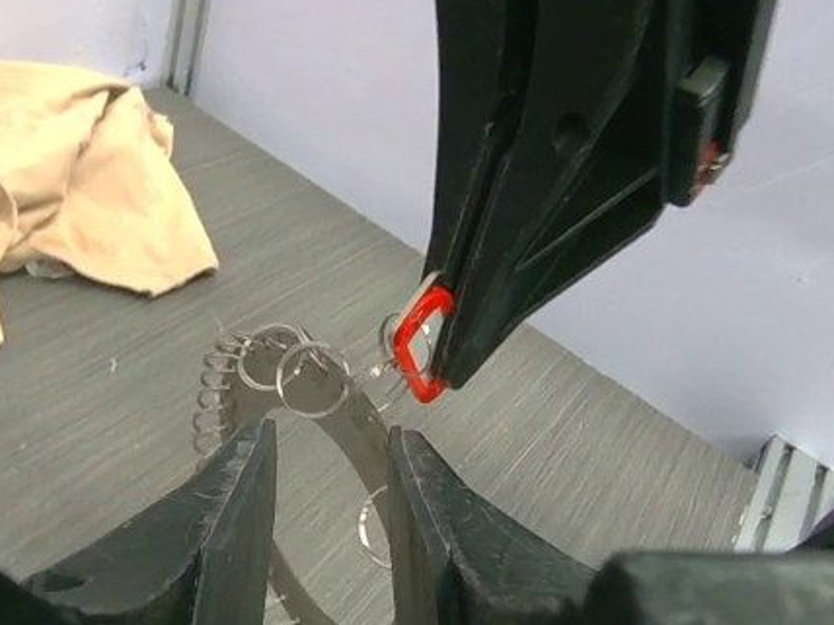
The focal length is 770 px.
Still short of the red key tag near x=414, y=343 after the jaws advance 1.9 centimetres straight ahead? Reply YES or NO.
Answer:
YES
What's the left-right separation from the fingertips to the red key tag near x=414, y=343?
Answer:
It comes to 2.1 centimetres right.
